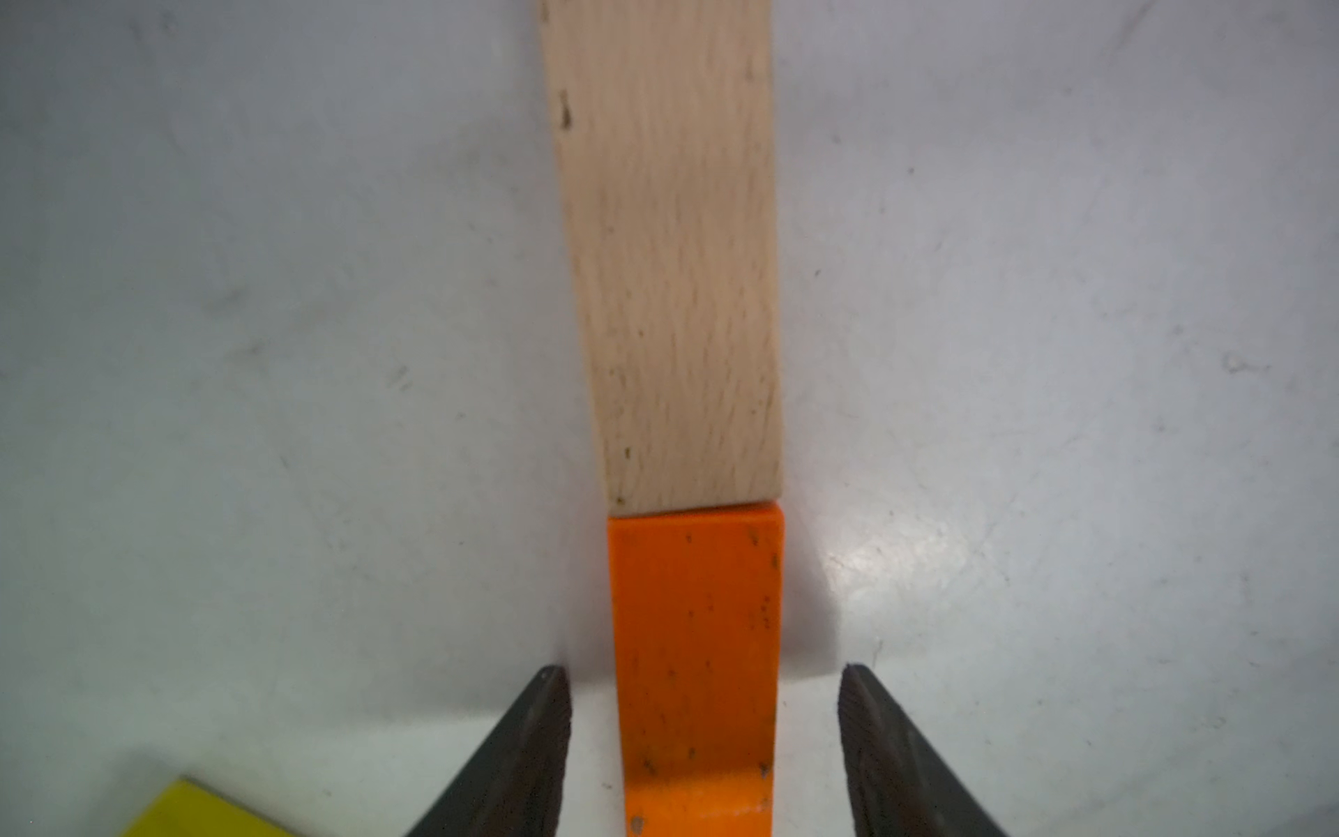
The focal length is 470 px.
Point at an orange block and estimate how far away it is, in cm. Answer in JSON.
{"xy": [696, 651], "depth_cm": 8.0}
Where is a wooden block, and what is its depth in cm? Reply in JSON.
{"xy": [675, 254], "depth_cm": 6.4}
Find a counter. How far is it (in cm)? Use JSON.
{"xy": [289, 363], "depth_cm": 7.5}
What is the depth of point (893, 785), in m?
0.067
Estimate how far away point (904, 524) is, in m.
0.091
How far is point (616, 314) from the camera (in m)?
0.065
